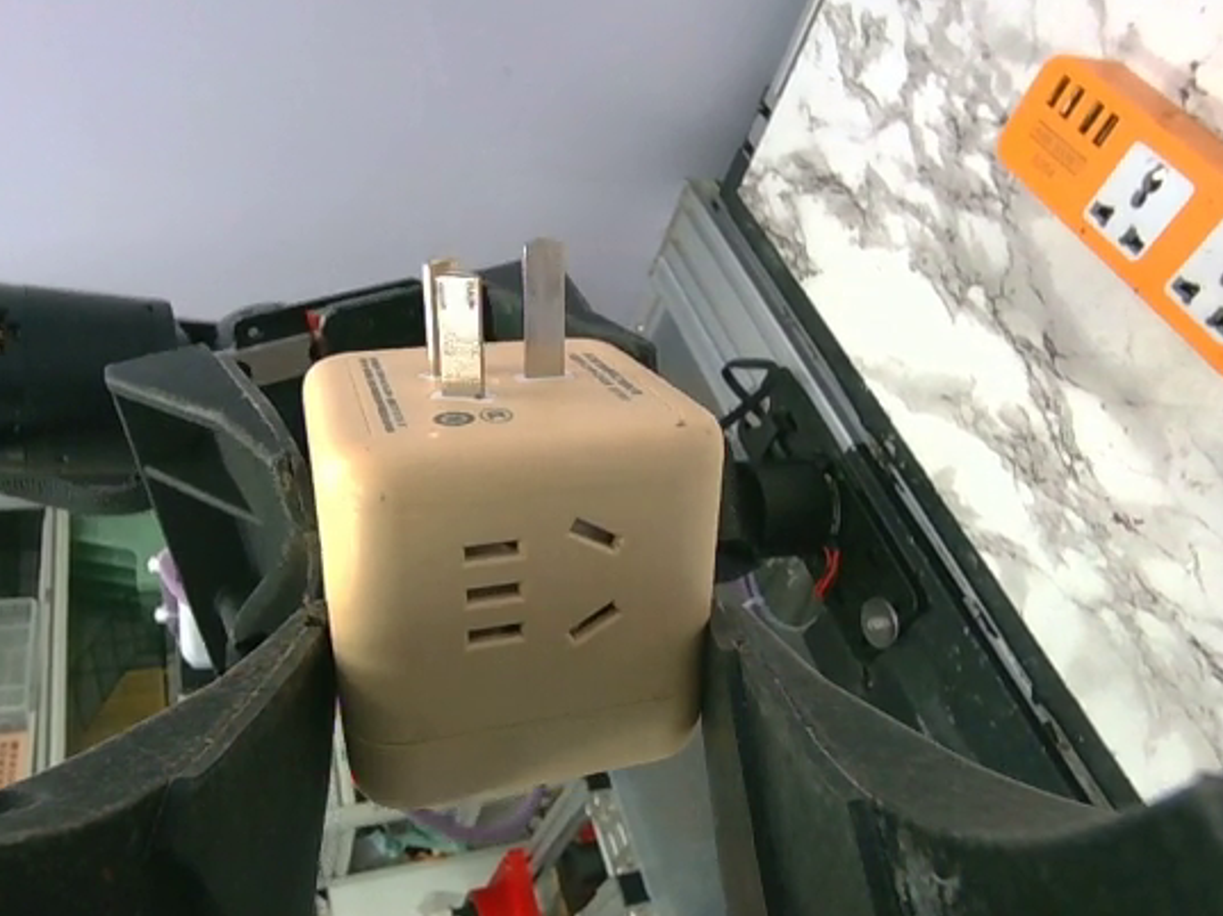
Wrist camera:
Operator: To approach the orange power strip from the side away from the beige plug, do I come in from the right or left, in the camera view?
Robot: right
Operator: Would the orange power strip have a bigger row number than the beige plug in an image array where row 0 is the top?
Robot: no
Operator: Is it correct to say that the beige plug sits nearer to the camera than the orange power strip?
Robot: yes
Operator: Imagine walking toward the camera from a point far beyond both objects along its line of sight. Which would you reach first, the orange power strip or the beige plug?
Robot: the orange power strip
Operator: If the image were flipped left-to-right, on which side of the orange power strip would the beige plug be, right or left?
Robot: right
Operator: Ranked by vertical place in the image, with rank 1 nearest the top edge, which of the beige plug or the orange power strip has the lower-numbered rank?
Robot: the orange power strip
